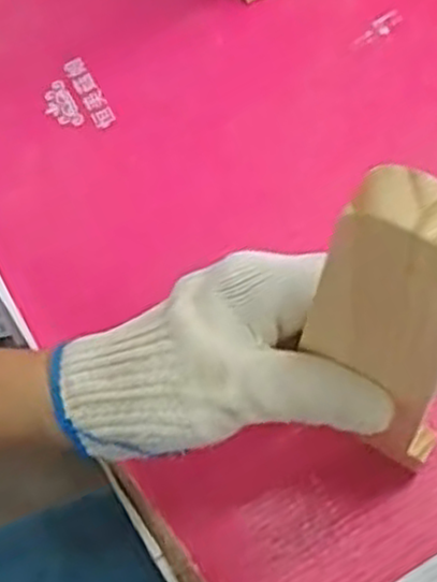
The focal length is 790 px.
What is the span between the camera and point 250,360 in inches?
11.84

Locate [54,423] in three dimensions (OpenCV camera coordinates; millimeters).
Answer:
(-63, 52, 321)

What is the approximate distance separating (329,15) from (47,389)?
317mm

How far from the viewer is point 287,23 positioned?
1.675 feet

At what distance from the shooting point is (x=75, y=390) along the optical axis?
31.7 cm

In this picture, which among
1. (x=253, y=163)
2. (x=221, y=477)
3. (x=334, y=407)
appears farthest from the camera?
(x=253, y=163)

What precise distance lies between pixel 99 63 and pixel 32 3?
7.2 centimetres

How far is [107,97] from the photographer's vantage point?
50.8 centimetres

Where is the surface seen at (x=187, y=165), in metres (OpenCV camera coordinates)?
(-0.018, -0.077, 0.491)

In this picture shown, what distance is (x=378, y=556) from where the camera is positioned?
38.2cm

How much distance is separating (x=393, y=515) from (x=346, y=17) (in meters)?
0.311

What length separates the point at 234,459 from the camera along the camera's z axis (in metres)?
0.409

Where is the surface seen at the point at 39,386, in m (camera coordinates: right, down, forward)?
(-0.069, 0.037, 0.322)

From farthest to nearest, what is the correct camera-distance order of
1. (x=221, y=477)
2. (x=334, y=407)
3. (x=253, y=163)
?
1. (x=253, y=163)
2. (x=221, y=477)
3. (x=334, y=407)

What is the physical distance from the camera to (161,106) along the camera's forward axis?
503 mm

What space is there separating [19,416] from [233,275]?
100 mm

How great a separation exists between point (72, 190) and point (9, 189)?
3.8cm

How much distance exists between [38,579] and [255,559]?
16.5cm

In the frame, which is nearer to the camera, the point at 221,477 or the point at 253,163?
the point at 221,477

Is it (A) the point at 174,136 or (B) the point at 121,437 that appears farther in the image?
(A) the point at 174,136

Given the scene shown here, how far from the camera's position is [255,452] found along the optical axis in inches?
16.12

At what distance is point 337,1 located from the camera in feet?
1.672
